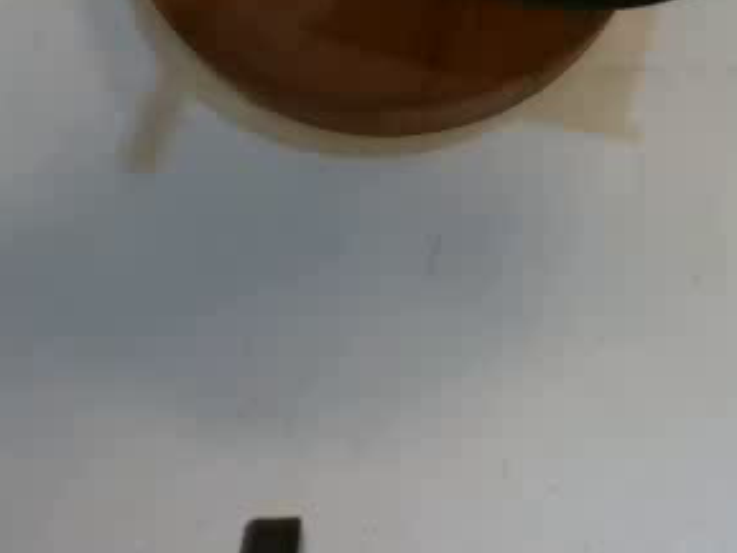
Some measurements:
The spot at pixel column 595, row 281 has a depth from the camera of 397 millimeters.
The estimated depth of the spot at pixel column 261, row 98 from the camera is 419 millimeters.
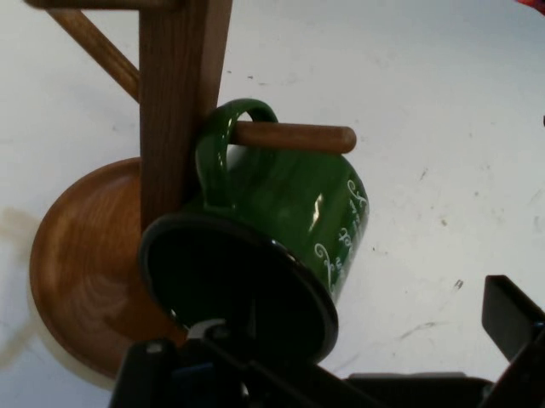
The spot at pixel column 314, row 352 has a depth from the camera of 212 millimeters.
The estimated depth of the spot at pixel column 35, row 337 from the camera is 287 millimeters.
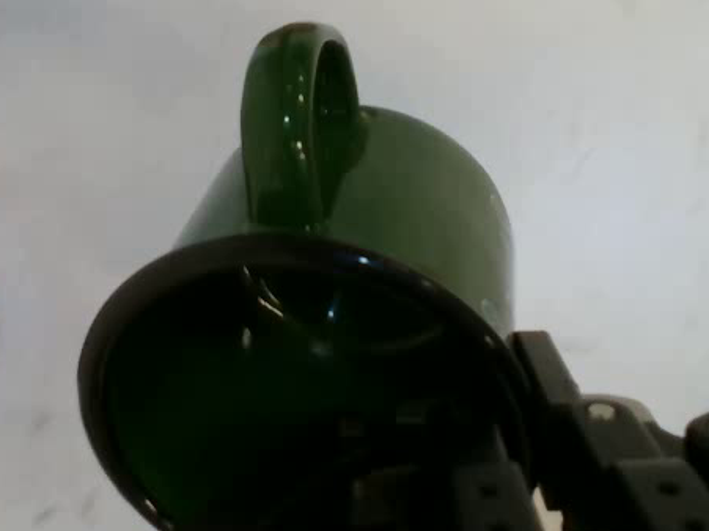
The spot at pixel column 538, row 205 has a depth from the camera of 330 millimeters.
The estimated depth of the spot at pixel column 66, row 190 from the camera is 347 millimeters.
